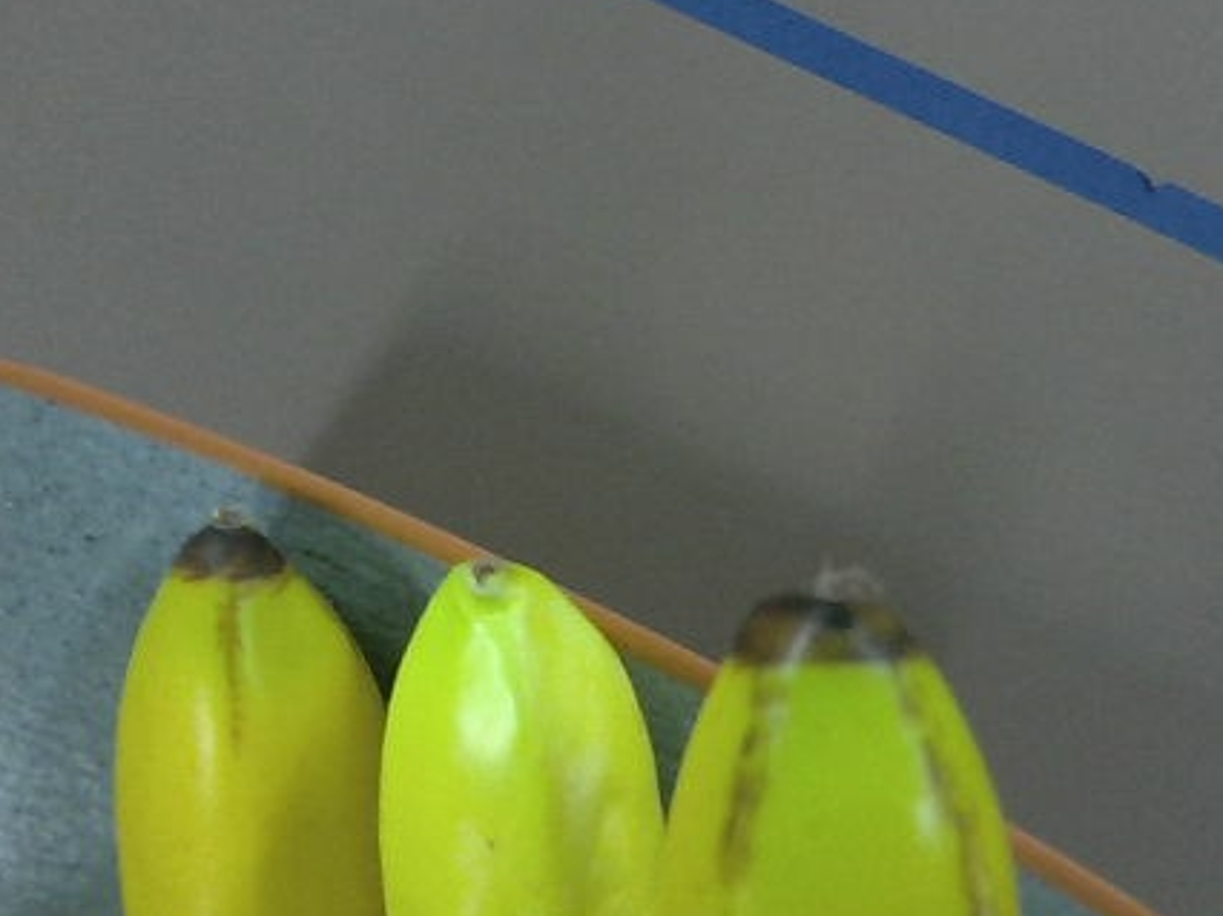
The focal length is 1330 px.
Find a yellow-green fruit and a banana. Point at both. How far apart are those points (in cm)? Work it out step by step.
Yellow-green fruit: pixel (842, 877), depth: about 11.4 cm
Banana: pixel (254, 710), depth: about 17.9 cm
Offset across the image: about 7.3 cm
Depth offset = 17.9 - 11.4 = 6.5 cm
Straight-line distance = sqrt(offset across the image^2 + depth offset^2) = sqrt(7.3^2 + 6.5^2) = 9.8 cm
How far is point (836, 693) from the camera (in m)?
0.119
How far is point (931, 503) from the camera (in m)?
0.261
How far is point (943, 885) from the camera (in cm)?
11.6
